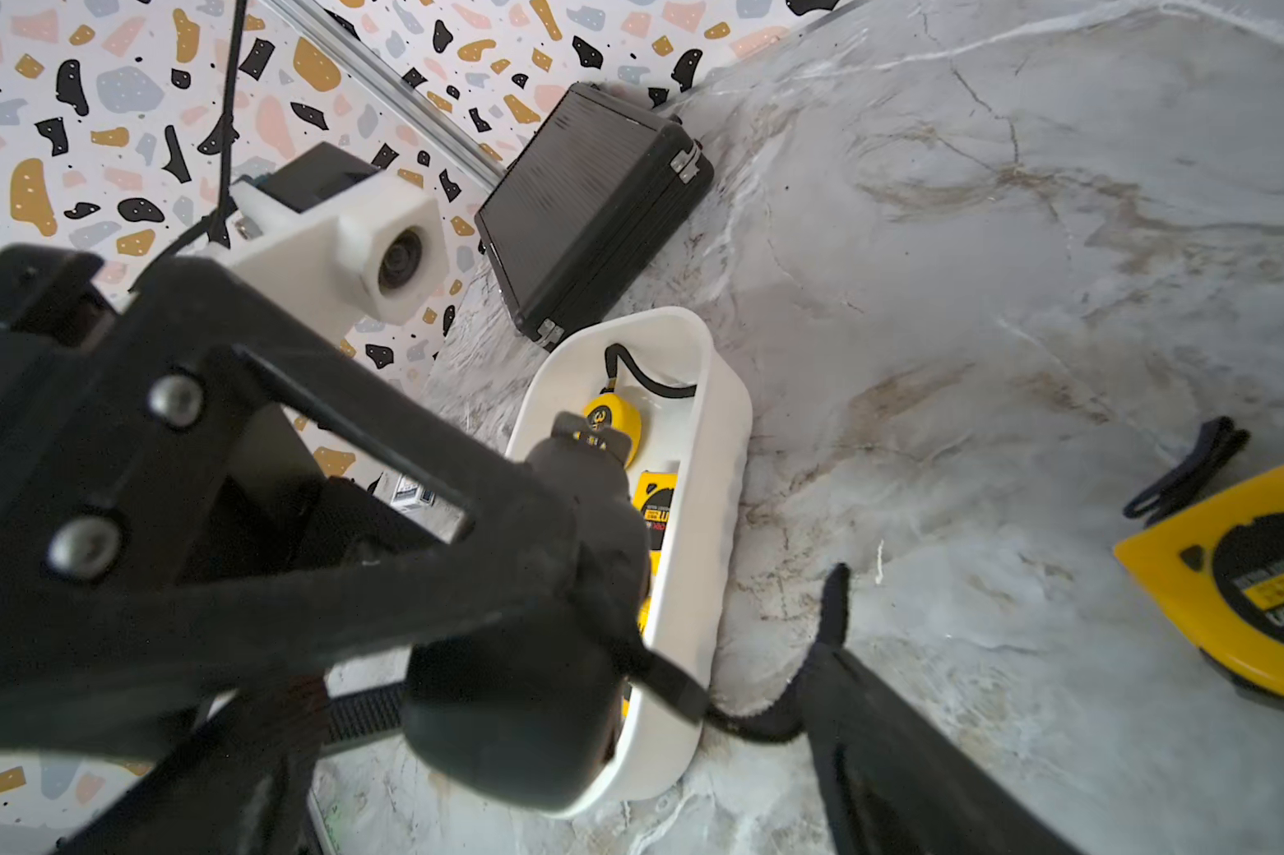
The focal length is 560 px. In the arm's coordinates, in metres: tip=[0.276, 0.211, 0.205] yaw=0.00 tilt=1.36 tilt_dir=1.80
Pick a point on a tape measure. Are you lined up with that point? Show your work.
Tape measure: pixel (1221, 580)
Going straight down, the gripper lands at: (569, 678)
Offset right in the image ≈ 0.093 m
Offset up in the image ≈ 0.040 m
Image right, in the arm's axes = (cos(yaw), sin(yaw)) = (cos(0.00), sin(0.00)) = (1.000, 0.000)
Image up, in the arm's axes = (-sin(yaw), cos(yaw)) = (0.000, 1.000)
Move = offset right · image right + offset up · image up = 0.093 · (1.000, 0.000) + 0.040 · (0.000, 1.000) = (0.093, 0.040) m
New position = tip + move = (0.276, 0.211) + (0.093, 0.040) = (0.369, 0.251) m
Length of the move = √(0.093² + 0.040²) = 0.101 m
Lined up (within 0.02 m)? 0.101 ≥ 0.02, so no
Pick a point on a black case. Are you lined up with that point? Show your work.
Black case: pixel (607, 178)
Going straight down, the gripper lands at: (569, 678)
Offset right in the image ≈ -0.066 m (measured parallel to the ground, though from here the point appears right of the landing spot)
Offset up in the image ≈ 0.405 m
Image right, in the arm's axes = (cos(yaw), sin(yaw)) = (cos(0.00), sin(0.00)) = (1.000, 0.000)
Image up, in the arm's axes = (-sin(yaw), cos(yaw)) = (0.000, 1.000)
Move = offset right · image right + offset up · image up = -0.066 · (1.000, 0.000) + 0.405 · (0.000, 1.000) = (-0.066, 0.405) m
New position = tip + move = (0.276, 0.211) + (-0.066, 0.405) = (0.210, 0.616) m
Length of the move = √((-0.066)² + 0.405²) = 0.410 m
Lined up (within 0.02 m)? 0.410 ≥ 0.02, so no
